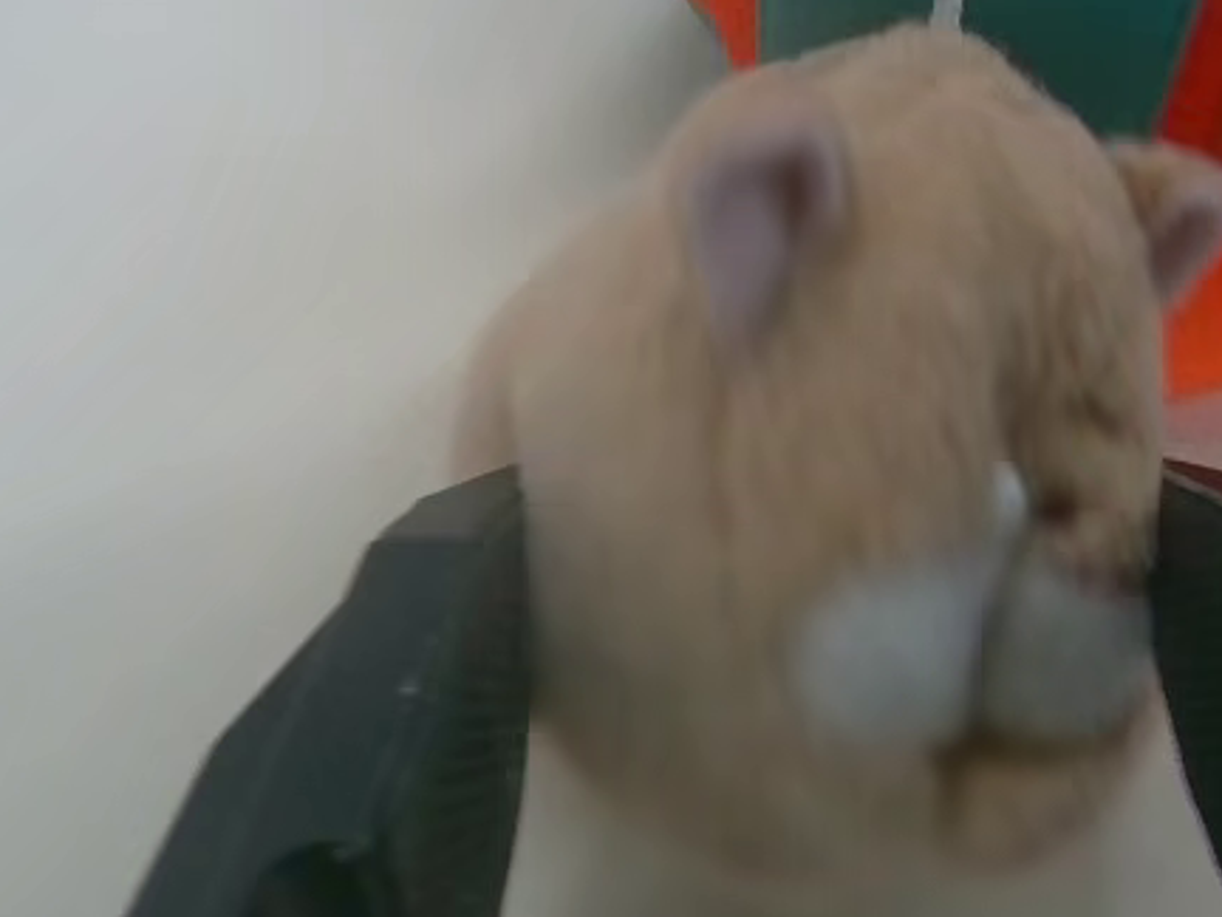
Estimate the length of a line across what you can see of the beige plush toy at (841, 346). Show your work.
Physical span ≈ 7.4 cm
Edges: (755, 872), (894, 26)
Apparent span = √((894 - 755)² + (872 - 26)²) = 857 px
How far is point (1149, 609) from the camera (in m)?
0.09
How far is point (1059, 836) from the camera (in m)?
0.09
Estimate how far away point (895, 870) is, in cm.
8.7
